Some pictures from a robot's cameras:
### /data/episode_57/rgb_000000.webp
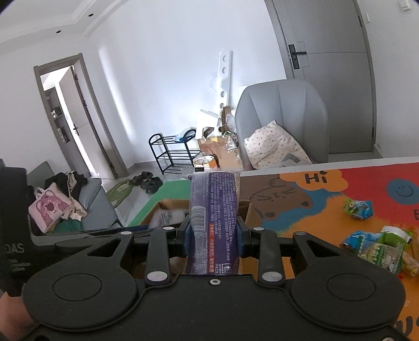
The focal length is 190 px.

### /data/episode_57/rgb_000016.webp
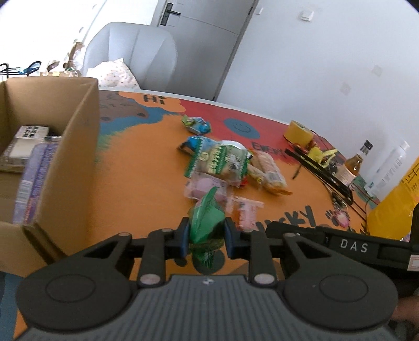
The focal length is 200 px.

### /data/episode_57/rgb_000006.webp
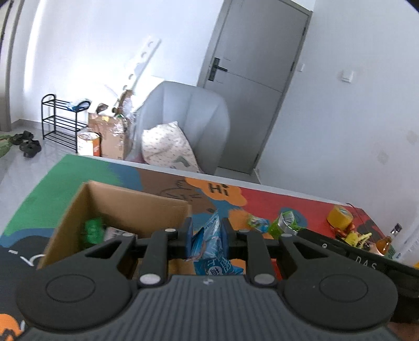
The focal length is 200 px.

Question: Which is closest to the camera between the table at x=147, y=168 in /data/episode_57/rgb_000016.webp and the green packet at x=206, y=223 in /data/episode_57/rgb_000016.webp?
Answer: The green packet.

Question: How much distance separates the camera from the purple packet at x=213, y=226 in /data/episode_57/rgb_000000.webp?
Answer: About 0.12 metres.

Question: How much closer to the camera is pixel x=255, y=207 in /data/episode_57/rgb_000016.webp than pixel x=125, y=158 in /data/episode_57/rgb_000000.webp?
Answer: 2.56 metres.

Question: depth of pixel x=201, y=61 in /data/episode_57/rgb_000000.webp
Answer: About 1.76 metres.

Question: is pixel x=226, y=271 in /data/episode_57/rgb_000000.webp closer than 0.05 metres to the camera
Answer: No.

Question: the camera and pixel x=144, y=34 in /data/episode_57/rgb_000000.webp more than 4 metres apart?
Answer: No.

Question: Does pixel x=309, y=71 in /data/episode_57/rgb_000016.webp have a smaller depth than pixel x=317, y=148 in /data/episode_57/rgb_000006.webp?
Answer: Yes.

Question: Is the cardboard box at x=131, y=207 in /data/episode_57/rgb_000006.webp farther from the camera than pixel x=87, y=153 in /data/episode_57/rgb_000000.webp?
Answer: No.

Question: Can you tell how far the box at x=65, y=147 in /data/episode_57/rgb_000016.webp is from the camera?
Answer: About 0.11 metres.

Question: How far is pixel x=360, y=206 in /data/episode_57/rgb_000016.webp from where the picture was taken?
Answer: About 0.41 metres.

